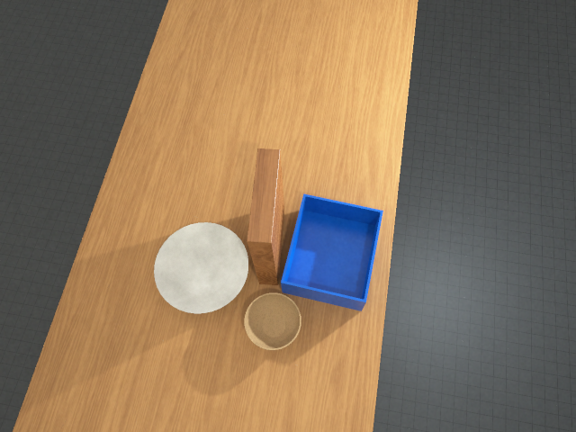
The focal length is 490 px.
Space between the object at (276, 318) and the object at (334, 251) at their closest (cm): 1.5
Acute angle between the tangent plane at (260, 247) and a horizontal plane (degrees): 90
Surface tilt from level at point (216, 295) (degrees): 24
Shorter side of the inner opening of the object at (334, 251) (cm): 15.0
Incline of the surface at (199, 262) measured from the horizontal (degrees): 0
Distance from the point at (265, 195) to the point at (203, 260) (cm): 28.6
